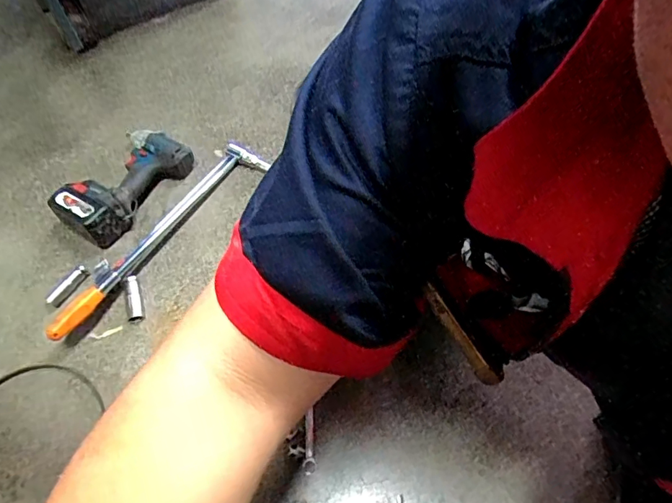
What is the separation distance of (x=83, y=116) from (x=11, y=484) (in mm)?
660

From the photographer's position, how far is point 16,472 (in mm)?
687

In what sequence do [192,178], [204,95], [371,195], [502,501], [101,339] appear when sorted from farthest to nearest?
[204,95]
[192,178]
[101,339]
[502,501]
[371,195]

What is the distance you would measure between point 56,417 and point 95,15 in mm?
844

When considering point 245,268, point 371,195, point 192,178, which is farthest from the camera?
point 192,178

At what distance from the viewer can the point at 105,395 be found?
2.422 feet

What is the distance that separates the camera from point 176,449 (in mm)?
232

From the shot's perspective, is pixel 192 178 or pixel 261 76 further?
pixel 261 76

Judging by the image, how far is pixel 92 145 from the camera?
94.7 cm

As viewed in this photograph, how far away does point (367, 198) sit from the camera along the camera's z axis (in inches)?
8.55

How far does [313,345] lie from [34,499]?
2.222 feet

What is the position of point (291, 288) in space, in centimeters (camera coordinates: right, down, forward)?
(-2.2, 1.8, 23.4)

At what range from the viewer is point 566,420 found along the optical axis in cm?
70.5

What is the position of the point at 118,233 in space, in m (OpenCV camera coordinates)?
(-0.385, -0.032, 0.841)

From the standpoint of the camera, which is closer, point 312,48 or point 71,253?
point 71,253

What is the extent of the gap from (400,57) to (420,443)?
2.069 feet

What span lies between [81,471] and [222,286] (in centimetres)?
10.9

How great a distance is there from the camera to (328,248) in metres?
0.224

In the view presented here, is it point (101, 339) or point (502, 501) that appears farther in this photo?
point (101, 339)

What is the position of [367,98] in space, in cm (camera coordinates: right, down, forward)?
(1.4, -6.7, 20.8)

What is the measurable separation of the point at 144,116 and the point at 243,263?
0.840 meters

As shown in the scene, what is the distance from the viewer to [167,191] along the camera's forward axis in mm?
898

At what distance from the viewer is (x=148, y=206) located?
0.872 meters
